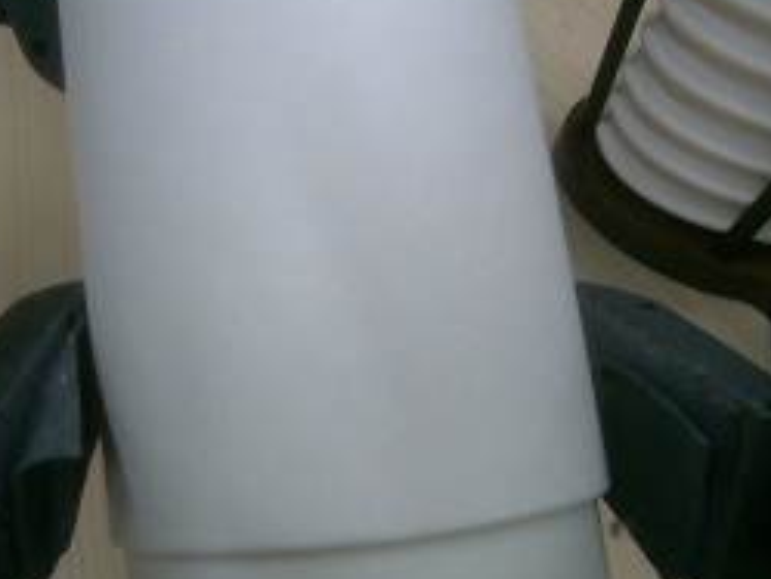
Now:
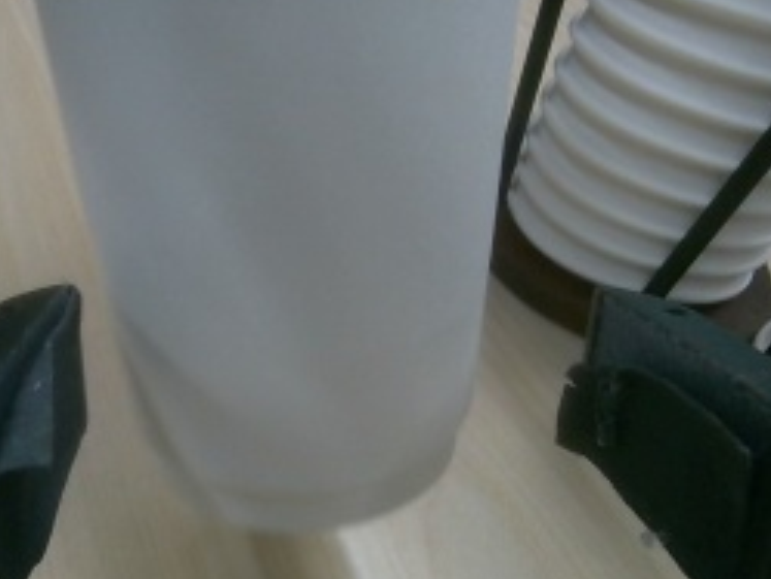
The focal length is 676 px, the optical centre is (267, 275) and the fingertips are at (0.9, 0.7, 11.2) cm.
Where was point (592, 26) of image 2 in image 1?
out of view
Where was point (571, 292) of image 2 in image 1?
[651, 227]
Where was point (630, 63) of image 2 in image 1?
[717, 27]
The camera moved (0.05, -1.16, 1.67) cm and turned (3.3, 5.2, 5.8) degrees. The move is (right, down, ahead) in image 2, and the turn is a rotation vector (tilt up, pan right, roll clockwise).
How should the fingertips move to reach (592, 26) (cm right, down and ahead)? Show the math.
In image 1: out of view, so can't triangulate
Estimated depth: about 19.6 cm
Right of the camera = (x - centre x) * depth / focal length = (592 - 267) * 19.6 / 676 = 9.4 cm
Down from the camera = (y - centre y) * depth / focal length = (26 - 275) * 19.6 / 676 = -7.2 cm
Offset = (right, down, depth) - fingertips = (9.4, -7.2, 19.6) - (0.9, 0.7, 11.2) = (8.5, -7.9, 8.4) cm
Between the fingers? no
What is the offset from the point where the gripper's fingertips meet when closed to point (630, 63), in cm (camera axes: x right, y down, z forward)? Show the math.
In image 1: (717, 27)
Lens distortion: small
Without the rotation = (717, 27) rotated by (-3.3, -5.2, -5.8) degrees = (603, 44)
Parallax in x = 603 - 630 = -27 px
Pixels from centre = 603 - 267 = 336 px
Depth = (focal length * move right - pixels from centre * move ahead) / parallax = (676 * 0.05 - 336 * 1.67) / (-27) = (33.8 - 561.12) / (-27) = -527.32 / (-27) = 19.5 cm
Right of the camera = (x - centre x) * depth / focal length = (630 - 267) * 19.5 / 676 = 10.5 cm
Down from the camera = (y - centre y) * depth / focal length = (63 - 275) * 19.5 / 676 = -6.1 cm
Offset = (right, down, depth) - fingertips = (10.5, -6.1, 19.5) - (0.9, 0.7, 11.2) = (9.6, -6.8, 8.3) cm
Between the fingers? no
